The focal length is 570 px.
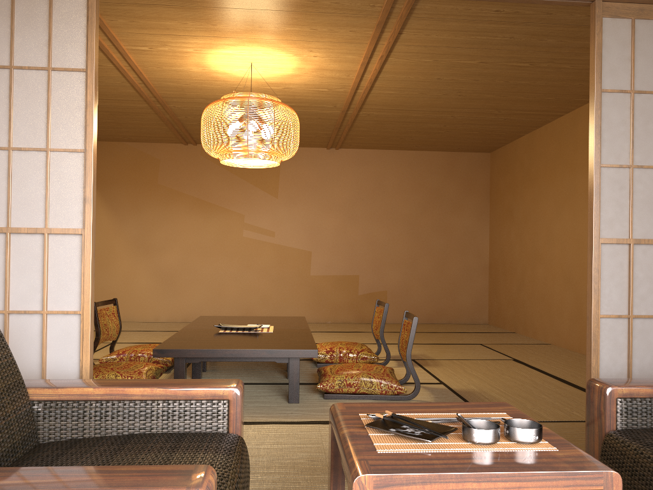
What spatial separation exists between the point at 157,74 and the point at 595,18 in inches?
149

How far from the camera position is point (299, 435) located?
2.92m

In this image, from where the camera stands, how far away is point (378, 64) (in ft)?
14.8

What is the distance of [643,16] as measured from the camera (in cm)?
223

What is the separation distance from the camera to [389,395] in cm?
367

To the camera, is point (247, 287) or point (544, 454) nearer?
point (544, 454)

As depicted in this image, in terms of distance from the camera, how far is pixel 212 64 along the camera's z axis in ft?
15.3

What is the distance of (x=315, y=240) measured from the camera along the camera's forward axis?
8057 mm

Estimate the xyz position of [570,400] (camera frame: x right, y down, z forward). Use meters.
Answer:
(1.62, 0.95, 3.74)

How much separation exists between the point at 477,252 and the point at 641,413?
6610 mm

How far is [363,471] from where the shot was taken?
1099 millimetres

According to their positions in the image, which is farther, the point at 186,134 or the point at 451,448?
the point at 186,134

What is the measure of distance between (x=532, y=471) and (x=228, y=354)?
253 cm

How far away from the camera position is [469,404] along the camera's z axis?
5.33 ft

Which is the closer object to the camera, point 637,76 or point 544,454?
point 544,454

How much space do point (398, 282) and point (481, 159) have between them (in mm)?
2166

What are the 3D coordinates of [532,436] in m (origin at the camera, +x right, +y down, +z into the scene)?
(0.46, 0.40, 1.26)

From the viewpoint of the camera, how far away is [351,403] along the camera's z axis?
1.61m

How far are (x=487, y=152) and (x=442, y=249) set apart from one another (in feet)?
5.14

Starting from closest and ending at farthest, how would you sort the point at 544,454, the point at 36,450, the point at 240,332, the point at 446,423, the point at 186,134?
1. the point at 544,454
2. the point at 446,423
3. the point at 36,450
4. the point at 240,332
5. the point at 186,134

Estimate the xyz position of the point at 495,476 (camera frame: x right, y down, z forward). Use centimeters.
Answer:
(33, 43, 110)

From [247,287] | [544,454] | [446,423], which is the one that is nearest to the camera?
[544,454]

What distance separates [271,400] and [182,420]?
2.01 meters
